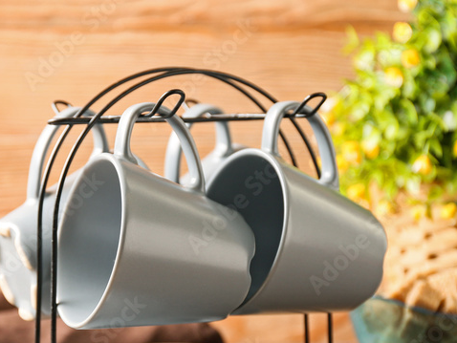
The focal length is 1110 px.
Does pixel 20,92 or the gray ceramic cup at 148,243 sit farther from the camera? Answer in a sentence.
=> Comparing pixel 20,92 with the gray ceramic cup at 148,243, the object at greater depth is pixel 20,92.
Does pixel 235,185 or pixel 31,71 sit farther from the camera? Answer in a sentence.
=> Comparing pixel 235,185 with pixel 31,71, the object at greater depth is pixel 31,71.
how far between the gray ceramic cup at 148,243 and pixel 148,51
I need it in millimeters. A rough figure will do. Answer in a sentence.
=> The distance of the gray ceramic cup at 148,243 from pixel 148,51 is about 418 mm.
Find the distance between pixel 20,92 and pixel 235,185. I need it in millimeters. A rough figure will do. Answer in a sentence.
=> A string stretched from pixel 20,92 to pixel 235,185 would measure 335 mm.
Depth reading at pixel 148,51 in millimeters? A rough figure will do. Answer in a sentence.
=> The z-distance from the camera to pixel 148,51 is 959 mm.
